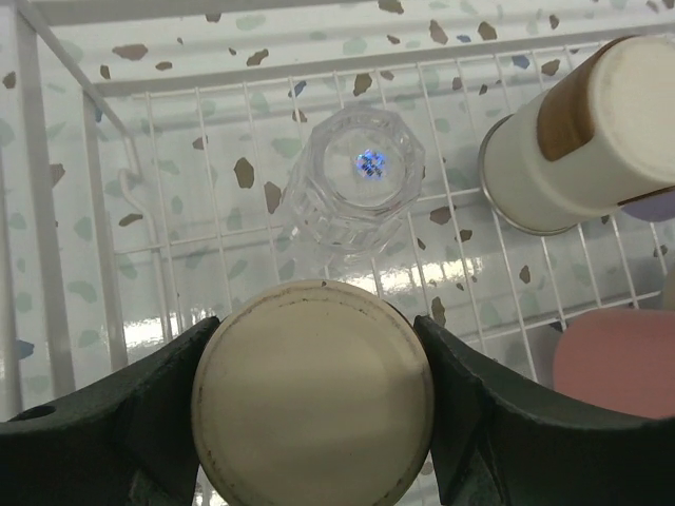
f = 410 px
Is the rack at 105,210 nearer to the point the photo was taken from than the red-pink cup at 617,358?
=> No.
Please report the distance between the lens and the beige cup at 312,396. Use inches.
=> Somewhere near 4.3in.
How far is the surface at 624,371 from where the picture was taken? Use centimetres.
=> 18.9cm from the camera.
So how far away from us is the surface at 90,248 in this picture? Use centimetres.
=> Roughly 24.5cm from the viewpoint.
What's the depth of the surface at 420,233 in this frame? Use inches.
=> It's roughly 11.0in from the lens.
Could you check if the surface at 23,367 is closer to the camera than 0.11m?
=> No.
